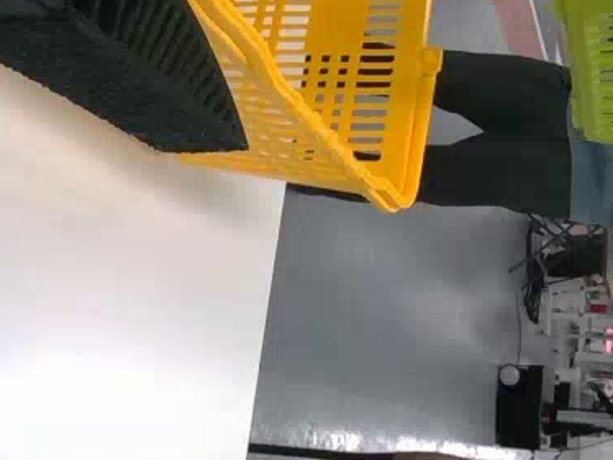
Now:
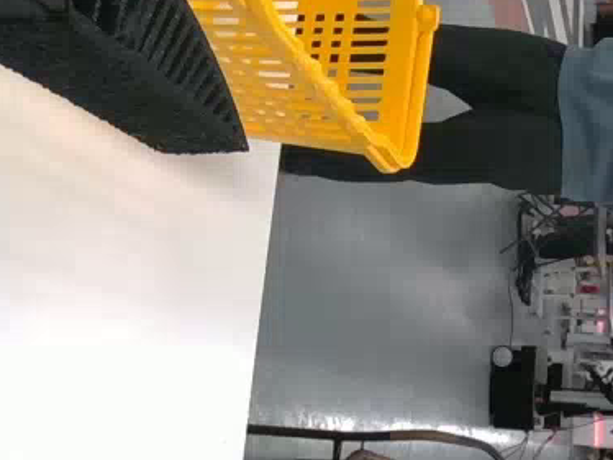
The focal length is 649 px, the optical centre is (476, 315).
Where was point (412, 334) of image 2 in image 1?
[419, 353]
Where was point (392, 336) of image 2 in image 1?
[399, 355]
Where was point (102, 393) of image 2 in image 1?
[103, 427]
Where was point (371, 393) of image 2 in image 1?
[376, 412]
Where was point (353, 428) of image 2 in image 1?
[357, 446]
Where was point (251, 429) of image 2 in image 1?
[255, 448]
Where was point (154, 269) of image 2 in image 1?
[158, 303]
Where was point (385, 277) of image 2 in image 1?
[393, 296]
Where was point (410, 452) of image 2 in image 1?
out of view
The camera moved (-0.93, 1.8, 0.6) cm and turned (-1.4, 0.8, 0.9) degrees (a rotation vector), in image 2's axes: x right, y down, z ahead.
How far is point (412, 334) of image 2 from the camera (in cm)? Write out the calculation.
In image 1: (419, 353)
Lens distortion: small
Corrected for the turn = (419, 353) rotated by (1.4, -0.8, -0.9) degrees = (410, 338)
Shift in y = 338 − 334 = 4 px, too small to triangulate
Estimated depth ≈ 308.1 cm
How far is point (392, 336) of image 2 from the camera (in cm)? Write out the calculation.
In image 1: (399, 355)
Lens distortion: small
Corrected for the turn = (399, 355) rotated by (1.4, -0.8, -0.9) degrees = (390, 340)
Shift in y = 340 − 336 = 4 px, too small to triangulate
Estimated depth ≈ 284.5 cm
